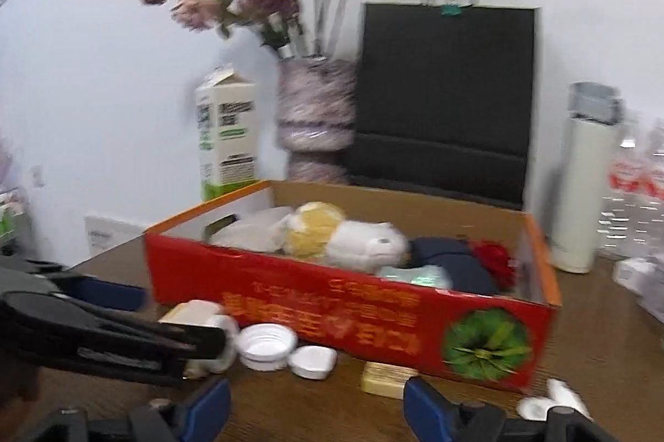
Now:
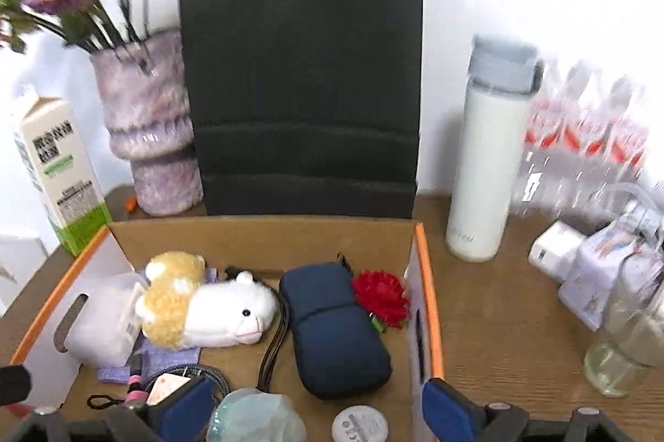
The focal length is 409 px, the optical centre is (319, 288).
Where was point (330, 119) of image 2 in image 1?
[463, 140]
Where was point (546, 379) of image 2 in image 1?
[629, 346]
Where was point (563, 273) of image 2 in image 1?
[642, 288]
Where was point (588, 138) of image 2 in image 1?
[663, 186]
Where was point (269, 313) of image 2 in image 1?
[401, 249]
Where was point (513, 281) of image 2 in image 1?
[601, 292]
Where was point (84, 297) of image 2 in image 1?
[235, 217]
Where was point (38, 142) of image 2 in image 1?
[222, 107]
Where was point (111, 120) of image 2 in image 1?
[284, 113]
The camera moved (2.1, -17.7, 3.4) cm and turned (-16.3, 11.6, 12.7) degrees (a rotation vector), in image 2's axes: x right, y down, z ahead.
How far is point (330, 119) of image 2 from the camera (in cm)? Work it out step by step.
Same point in image 1: (463, 140)
Lens distortion: too large to triangulate
Depth ≈ 39.5 cm
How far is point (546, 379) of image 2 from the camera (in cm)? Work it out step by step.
Same point in image 1: (629, 346)
Lens distortion: too large to triangulate
Depth ≈ 31.3 cm
